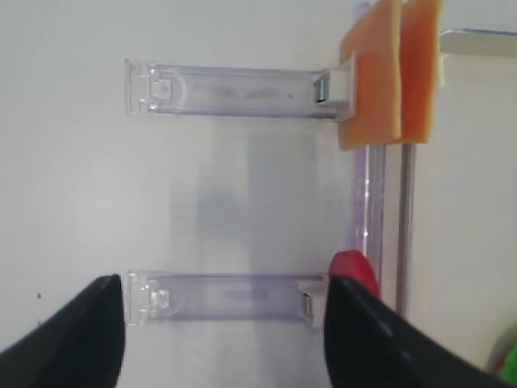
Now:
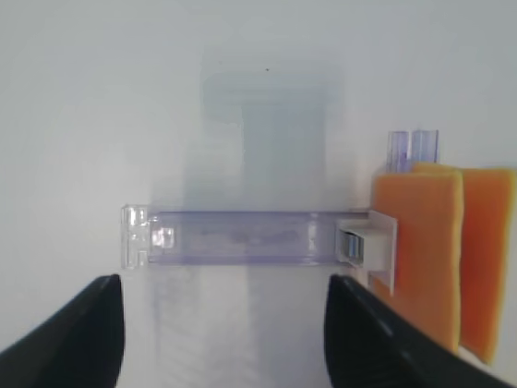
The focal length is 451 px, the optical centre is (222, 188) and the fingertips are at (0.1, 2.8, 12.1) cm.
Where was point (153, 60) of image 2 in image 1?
out of view
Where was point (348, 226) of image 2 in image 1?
[319, 76]
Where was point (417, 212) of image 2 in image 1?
[369, 38]
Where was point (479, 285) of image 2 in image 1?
[417, 82]
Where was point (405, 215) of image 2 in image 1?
[361, 46]
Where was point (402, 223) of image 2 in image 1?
[358, 54]
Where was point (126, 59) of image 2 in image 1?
out of view
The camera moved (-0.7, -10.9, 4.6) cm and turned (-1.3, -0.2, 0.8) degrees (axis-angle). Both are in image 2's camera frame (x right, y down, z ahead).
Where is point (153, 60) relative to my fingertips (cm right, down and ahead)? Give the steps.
Match in image 1: out of view, so can't triangulate
Depth ~ 27.1 cm
Right of the camera = (x - centre x) * depth / focal length = (153 - 222) * 27.1 / 451 = -4.1 cm
Down from the camera = (y - centre y) * depth / focal length = (60 - 188) * 27.1 / 451 = -7.7 cm
Offset = (right, down, depth) - fingertips = (-4.1, -7.7, 27.1) - (0.1, 2.8, 12.1) = (-4.2, -10.5, 15.0) cm
Between the fingers? no
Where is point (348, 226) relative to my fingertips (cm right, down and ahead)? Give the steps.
Match in image 1: (319, 76)
Lens distortion: small
With the camera's turn undone = (319, 76) rotated by (1.3, 0.2, -0.8) degrees = (320, 64)
Shift in y = 64 - 226 = -162 px
Pixels from centre = 64 - 188 = -124 px
Depth = (focal length * move down - pixels from centre * move ahead) / shift = (451 * (-10.9) - (-124) * 4.6) / (-162) = (-4915.9 - (-570.4)) / (-162) = -4345.5 / (-162) = 26.8 cm
Right of the camera = (x - centre x) * depth / focal length = (348 - 222) * 26.8 / 451 = 7.5 cm
Down from the camera = (y - centre y) * depth / focal length = (226 - 188) * 26.8 / 451 = 2.3 cm
Offset = (right, down, depth) - fingertips = (7.5, 2.3, 26.8) - (0.1, 2.8, 12.1) = (7.4, -0.5, 14.7) cm
Between the fingers? no
